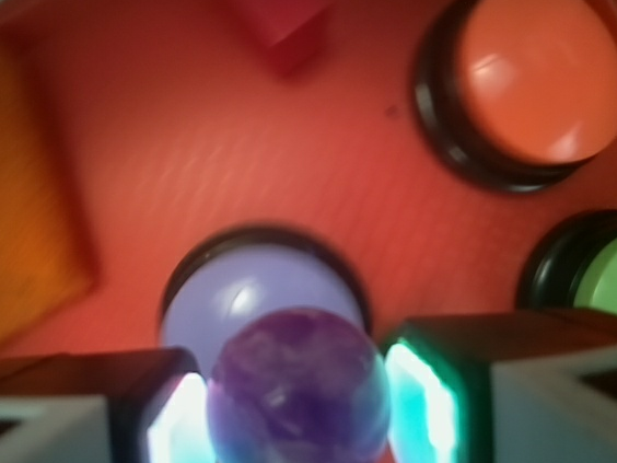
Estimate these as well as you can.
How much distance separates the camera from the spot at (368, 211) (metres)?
It's roughly 0.155 m from the lens.
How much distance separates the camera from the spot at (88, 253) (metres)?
It's roughly 0.146 m from the lens.
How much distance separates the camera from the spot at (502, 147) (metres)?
It's roughly 0.127 m from the lens.
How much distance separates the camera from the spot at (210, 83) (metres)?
It's roughly 0.148 m from the lens.
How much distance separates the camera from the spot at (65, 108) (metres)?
It's roughly 0.144 m from the lens.
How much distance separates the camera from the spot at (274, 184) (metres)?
It's roughly 0.151 m from the lens.
